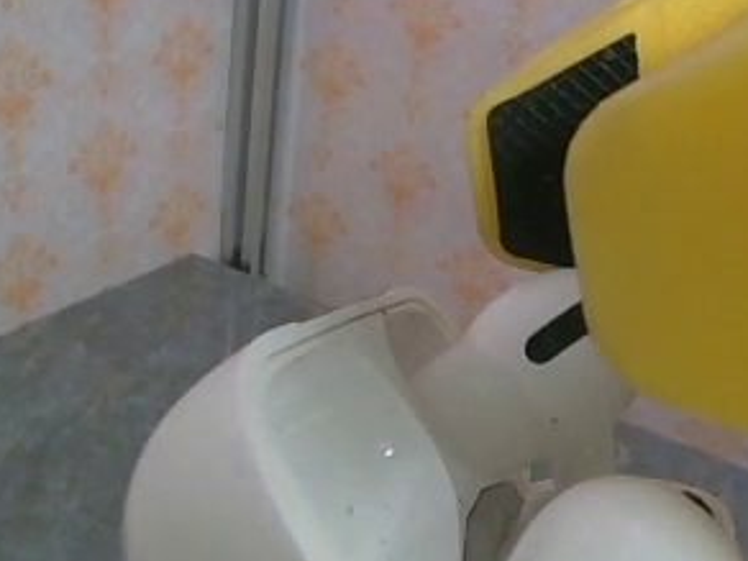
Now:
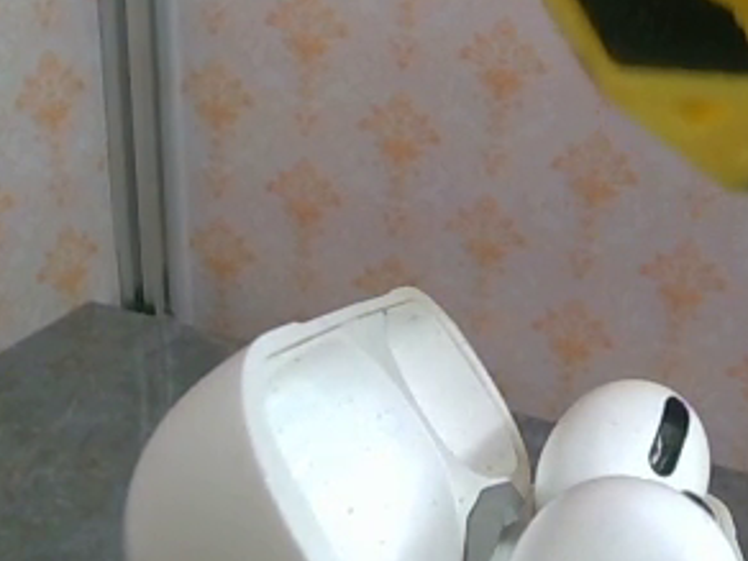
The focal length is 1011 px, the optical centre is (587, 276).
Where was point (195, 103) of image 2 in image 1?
[312, 78]
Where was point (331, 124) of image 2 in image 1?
[437, 110]
